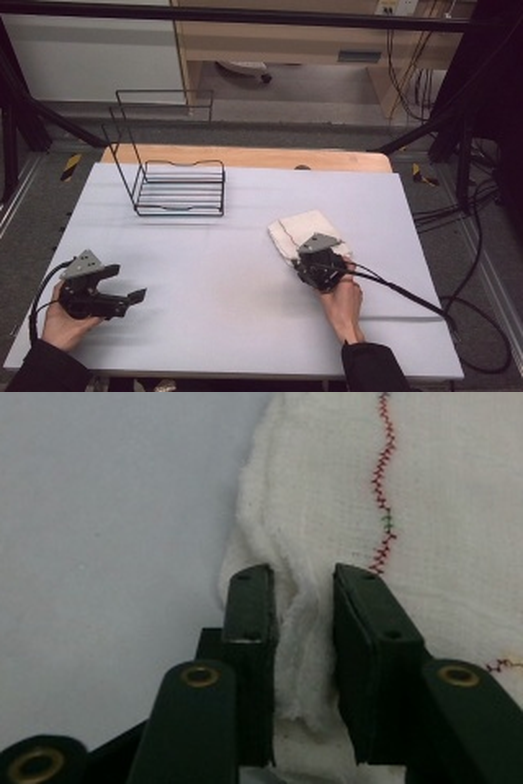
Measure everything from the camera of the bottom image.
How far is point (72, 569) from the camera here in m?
0.115

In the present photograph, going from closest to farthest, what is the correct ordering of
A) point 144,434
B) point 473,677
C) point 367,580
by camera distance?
point 473,677 → point 367,580 → point 144,434

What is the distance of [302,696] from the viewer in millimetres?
89

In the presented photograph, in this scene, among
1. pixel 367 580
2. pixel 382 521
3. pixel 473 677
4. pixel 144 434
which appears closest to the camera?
pixel 473 677

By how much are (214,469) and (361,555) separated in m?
0.054

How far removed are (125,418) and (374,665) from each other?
0.110 meters

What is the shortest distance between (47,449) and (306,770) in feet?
0.362

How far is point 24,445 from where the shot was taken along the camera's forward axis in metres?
0.129

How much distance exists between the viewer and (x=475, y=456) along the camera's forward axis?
0.137m

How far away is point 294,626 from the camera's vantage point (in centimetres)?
9.2

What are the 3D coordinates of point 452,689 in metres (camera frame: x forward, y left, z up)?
(0.065, -0.027, -0.014)

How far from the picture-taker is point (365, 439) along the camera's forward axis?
13.1 centimetres

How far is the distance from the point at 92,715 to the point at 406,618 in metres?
0.070

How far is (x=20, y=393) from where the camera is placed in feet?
0.449

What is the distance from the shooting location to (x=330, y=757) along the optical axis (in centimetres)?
8.6

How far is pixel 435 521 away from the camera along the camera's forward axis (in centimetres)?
11.8

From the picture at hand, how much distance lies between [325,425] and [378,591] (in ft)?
0.216

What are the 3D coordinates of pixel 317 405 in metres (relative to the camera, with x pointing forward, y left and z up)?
(0.134, -0.017, 0.054)

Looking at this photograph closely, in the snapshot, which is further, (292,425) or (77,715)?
(292,425)

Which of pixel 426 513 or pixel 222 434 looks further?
pixel 222 434

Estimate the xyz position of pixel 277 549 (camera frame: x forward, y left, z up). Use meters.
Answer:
(0.101, -0.004, 0.009)

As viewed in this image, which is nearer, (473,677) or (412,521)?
(473,677)
